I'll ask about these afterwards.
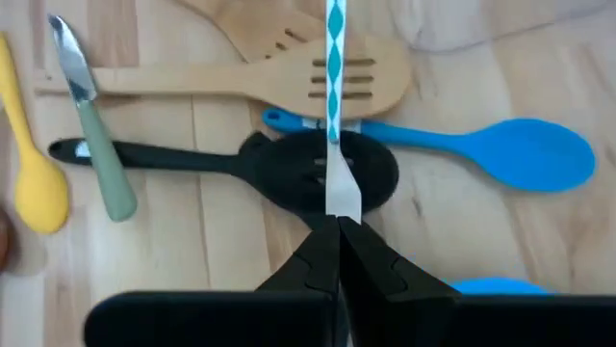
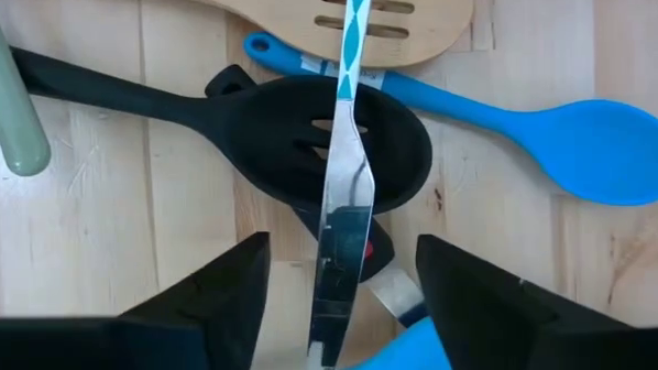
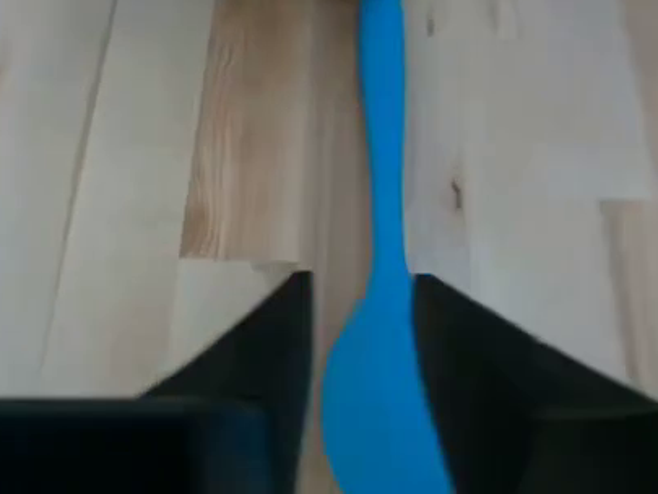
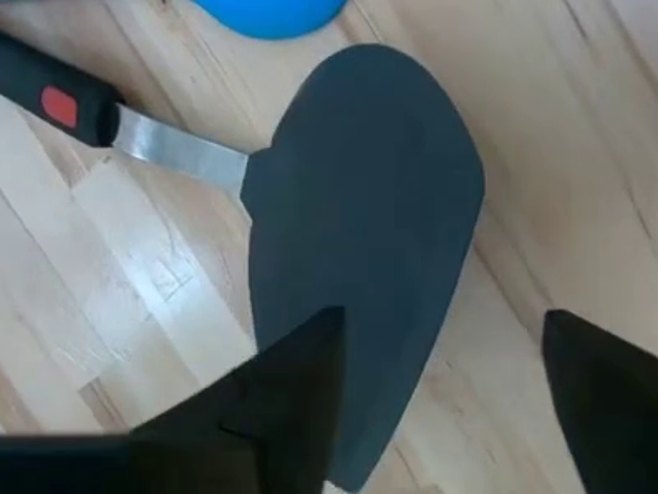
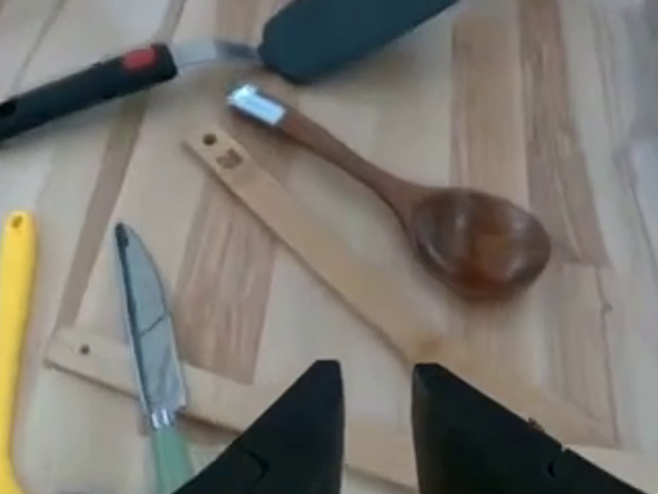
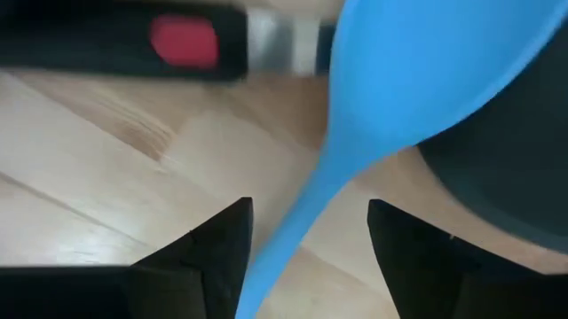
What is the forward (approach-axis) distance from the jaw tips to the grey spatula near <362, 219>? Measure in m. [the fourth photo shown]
0.041 metres.
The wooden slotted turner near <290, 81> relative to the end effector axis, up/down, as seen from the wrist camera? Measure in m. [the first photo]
Up by 0.040 metres.
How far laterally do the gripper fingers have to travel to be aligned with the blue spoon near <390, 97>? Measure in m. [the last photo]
Right by 0.024 metres.
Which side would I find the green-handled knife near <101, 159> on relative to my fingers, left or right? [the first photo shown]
Left.
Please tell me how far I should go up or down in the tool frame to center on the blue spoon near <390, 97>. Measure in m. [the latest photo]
Up by 0.042 metres.
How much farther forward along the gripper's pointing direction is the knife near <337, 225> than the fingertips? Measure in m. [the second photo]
0.017 metres.
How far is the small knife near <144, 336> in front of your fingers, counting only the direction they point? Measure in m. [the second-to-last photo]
0.184 metres.
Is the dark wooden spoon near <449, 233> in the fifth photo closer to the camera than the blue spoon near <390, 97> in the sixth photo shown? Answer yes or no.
No.
